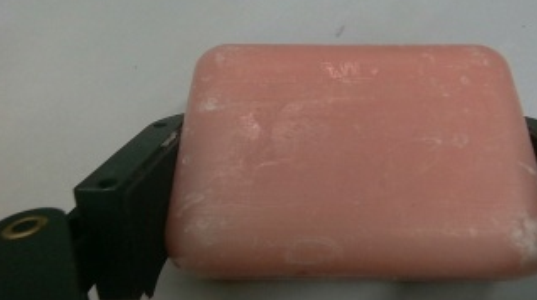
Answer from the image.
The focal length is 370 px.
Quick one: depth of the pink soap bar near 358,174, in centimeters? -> approx. 6.9 centimeters
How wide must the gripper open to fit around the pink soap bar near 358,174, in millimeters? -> approx. 47 millimeters
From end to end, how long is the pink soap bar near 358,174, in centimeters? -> approx. 7.0 centimeters
